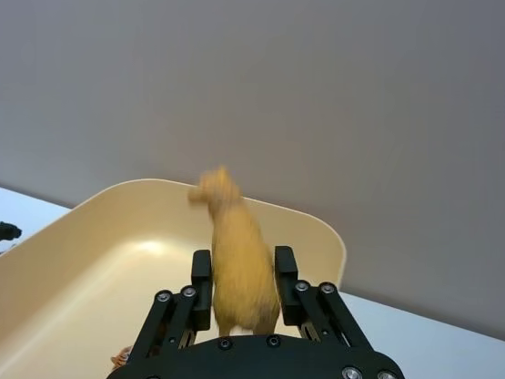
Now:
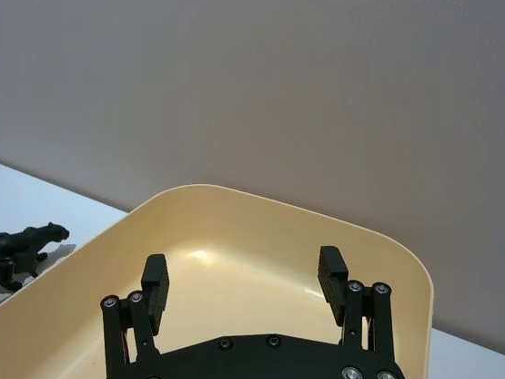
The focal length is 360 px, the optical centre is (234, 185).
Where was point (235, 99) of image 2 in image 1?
[170, 98]
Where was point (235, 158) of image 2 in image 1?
[175, 152]
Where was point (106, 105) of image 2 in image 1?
[55, 108]
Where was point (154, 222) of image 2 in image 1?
[102, 216]
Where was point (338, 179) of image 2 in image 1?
[266, 165]
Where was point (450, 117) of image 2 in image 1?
[348, 105]
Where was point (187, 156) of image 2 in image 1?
[133, 153]
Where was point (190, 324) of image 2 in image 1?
[138, 308]
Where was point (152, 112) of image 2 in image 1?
[98, 113]
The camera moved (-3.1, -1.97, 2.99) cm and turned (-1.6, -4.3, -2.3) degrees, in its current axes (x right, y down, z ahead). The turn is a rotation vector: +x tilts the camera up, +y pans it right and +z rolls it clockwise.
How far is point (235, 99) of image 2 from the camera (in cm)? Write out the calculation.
In image 1: (170, 98)
Lens distortion: small
With the camera's turn undone = (170, 98) rotated by (1.6, 4.3, 2.3) degrees = (201, 86)
Disparity in x = 201 - 235 = -34 px
Pixels from centre = 201 - 234 = -33 px
Depth = (focal length * move right - pixels from centre * move ahead) / disparity = (360 * (-3.1) - (-33) * 2.99) / (-34) = (-1116 - (-98.67)) / (-34) = -1017.33 / (-34) = 29.9 cm
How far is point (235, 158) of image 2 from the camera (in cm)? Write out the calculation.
In image 1: (175, 152)
Lens distortion: small
With the camera's turn undone = (175, 152) rotated by (1.6, 4.3, 2.3) degrees = (204, 140)
Disparity in x = 204 - 235 = -31 px
Pixels from centre = 204 - 234 = -30 px
Depth = (focal length * move right - pixels from centre * move ahead) / disparity = (360 * (-3.1) - (-30) * 2.99) / (-31) = (-1116 - (-89.7)) / (-31) = -1026.3 / (-31) = 33.1 cm
